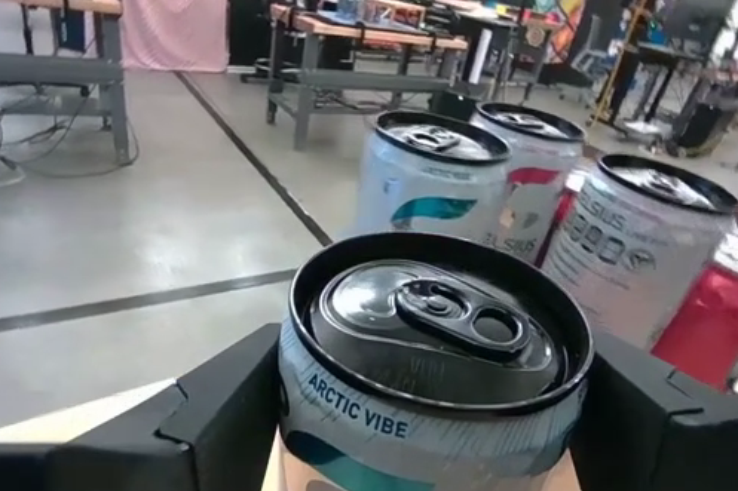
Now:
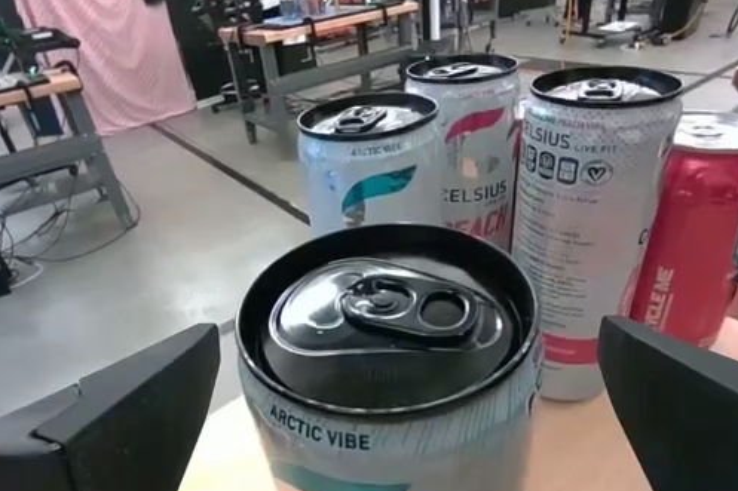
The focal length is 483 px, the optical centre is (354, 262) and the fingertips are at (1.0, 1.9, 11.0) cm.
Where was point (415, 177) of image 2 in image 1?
[471, 211]
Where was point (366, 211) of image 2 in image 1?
[411, 227]
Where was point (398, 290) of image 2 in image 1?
[453, 298]
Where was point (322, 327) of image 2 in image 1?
[374, 314]
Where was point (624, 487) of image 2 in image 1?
out of view
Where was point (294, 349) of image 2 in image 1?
[342, 327]
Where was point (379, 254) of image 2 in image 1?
[437, 264]
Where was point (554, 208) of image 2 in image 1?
[583, 280]
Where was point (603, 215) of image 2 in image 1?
[629, 302]
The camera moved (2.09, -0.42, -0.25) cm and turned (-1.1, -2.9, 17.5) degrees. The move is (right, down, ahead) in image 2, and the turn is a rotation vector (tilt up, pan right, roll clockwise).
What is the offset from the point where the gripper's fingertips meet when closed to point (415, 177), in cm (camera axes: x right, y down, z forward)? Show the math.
Match in image 1: (471, 211)
Lens distortion: small
Corrected for the turn = (471, 211) rotated by (1.1, 2.9, -17.5) degrees = (475, 164)
Parallax in x = 475 - 415 = 60 px
Pixels from centre = 475 - 354 = 121 px
Depth = (focal length × move right - pixels from centre × move ahead) / parallax = (483 × 2.09 - 121 × (-0.25)) / 60 = (1009.47 - (-30.25)) / 60 = 1039.72 / 60 = 17.3 cm
Right of the camera = (x - centre x) × depth / focal length = (415 - 354) × 17.3 / 483 = 2.2 cm
Down from the camera = (y - centre y) × depth / focal length = (177 - 262) × 17.3 / 483 = -3.0 cm
Offset = (right, down, depth) - fingertips = (2.2, -3.0, 17.3) - (1.0, 1.9, 11.0) = (1.2, -4.9, 6.3) cm
Between the fingers? no
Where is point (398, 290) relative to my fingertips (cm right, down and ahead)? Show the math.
Match in image 1: (453, 298)
Lens distortion: small
Corrected for the turn = (453, 298) rotated by (1.1, 2.9, -17.5) degrees = (483, 254)
Parallax in x = 483 - 398 = 85 px
Pixels from centre = 483 - 354 = 129 px
Depth = (focal length × move right - pixels from centre × move ahead) / parallax = (483 × 2.09 - 129 × (-0.25)) / 85 = (1009.47 - (-32.25)) / 85 = 1041.72 / 85 = 12.3 cm
Right of the camera = (x - centre x) × depth / focal length = (398 - 354) × 12.3 / 483 = 1.1 cm
Down from the camera = (y - centre y) × depth / focal length = (290 - 262) × 12.3 / 483 = 0.7 cm
Offset = (right, down, depth) - fingertips = (1.1, 0.7, 12.3) - (1.0, 1.9, 11.0) = (0.1, -1.2, 1.3) cm
Between the fingers? no
